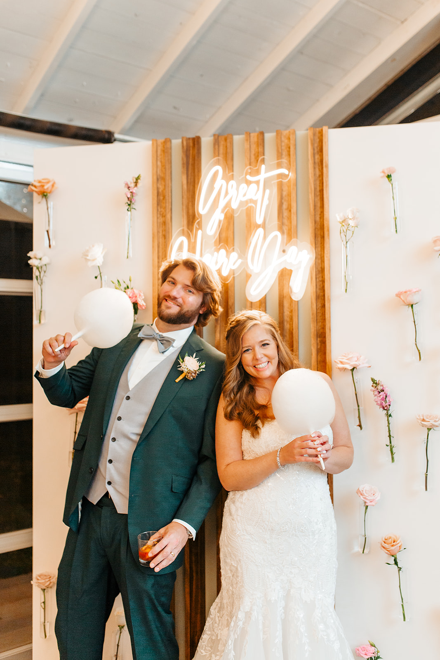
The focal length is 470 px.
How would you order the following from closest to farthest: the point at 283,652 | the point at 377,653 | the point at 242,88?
1. the point at 283,652
2. the point at 377,653
3. the point at 242,88

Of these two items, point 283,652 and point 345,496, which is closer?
point 283,652

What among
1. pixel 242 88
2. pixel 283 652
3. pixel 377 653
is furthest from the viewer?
pixel 242 88

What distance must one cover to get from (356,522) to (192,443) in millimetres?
956

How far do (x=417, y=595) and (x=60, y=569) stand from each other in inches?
67.4

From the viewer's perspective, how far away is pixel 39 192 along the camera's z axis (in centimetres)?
275

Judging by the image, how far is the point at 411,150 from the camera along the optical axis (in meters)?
2.44

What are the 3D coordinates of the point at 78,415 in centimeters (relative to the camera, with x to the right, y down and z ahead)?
(-81, 49, 271)

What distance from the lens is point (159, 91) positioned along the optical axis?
321 cm

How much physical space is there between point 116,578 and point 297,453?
1.04m

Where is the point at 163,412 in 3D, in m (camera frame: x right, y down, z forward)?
(-0.25, 0.37, 2.12)

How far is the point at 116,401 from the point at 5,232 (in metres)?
1.65

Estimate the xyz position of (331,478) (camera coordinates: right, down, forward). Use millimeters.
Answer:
(567, 757, 2418)

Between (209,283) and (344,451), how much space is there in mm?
1013

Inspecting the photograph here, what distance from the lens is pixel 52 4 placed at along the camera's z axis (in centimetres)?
254

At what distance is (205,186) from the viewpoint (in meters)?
2.63

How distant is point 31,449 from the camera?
3156 millimetres

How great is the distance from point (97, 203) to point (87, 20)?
1002 mm

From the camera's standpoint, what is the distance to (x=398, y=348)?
7.89ft

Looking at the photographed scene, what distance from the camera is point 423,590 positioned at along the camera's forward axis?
230cm

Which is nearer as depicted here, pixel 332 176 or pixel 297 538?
pixel 297 538

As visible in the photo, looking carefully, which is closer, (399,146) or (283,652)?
(283,652)

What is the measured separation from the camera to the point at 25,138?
10.3 ft
